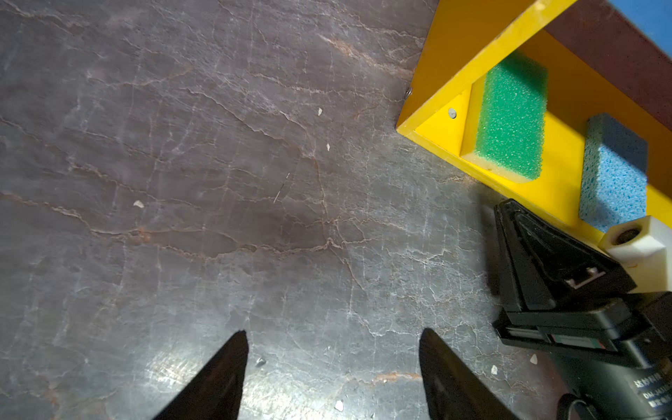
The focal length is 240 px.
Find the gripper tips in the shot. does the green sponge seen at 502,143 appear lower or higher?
Higher.

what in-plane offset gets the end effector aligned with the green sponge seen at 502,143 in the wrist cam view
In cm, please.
14.7 centimeters to the right and 4.2 centimeters up.

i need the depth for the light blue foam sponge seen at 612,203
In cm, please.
Around 24.4 centimeters.

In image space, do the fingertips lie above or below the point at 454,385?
Above.

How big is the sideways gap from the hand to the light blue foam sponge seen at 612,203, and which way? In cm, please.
28.8 centimeters to the right.

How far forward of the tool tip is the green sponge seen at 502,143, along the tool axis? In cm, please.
Around 14.5 centimeters.

